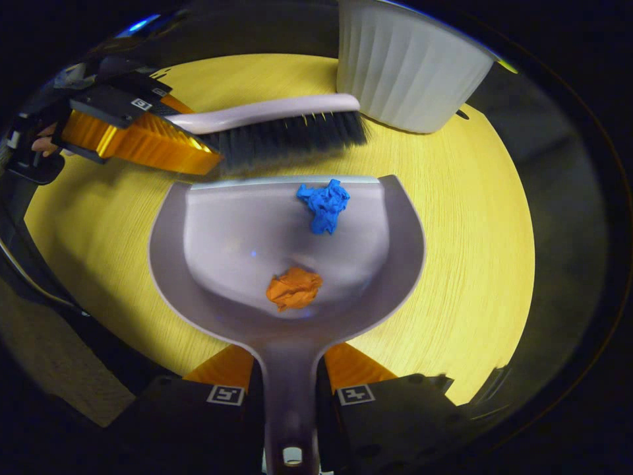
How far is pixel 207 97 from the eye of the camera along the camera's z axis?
249 millimetres

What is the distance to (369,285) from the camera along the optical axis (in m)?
0.166

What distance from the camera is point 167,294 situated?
0.107 meters

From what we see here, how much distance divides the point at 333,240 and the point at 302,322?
0.263ft

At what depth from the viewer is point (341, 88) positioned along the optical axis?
0.714 feet

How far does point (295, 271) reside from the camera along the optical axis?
0.163 m

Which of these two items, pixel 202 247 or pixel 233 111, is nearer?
pixel 233 111

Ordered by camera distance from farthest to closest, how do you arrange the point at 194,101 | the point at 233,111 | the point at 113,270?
the point at 194,101 → the point at 113,270 → the point at 233,111

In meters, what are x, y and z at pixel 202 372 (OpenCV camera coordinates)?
(-0.055, 0.078, 0.074)

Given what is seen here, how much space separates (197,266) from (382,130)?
0.281 meters

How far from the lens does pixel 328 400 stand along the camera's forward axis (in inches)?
2.47

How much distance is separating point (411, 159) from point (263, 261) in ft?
0.709

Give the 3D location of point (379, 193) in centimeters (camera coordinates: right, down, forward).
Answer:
(6.0, -4.7, 19.0)

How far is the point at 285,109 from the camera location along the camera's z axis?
12.0 cm

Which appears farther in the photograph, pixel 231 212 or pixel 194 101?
pixel 194 101

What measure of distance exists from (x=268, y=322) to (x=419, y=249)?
128mm

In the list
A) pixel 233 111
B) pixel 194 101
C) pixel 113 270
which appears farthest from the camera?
pixel 194 101

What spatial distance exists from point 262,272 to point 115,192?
24.3cm

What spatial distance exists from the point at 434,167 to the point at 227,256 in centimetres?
26.1

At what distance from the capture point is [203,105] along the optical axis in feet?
0.790

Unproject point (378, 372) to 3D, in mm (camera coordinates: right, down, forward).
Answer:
(34, 76, 83)

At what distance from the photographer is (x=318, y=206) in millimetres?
176
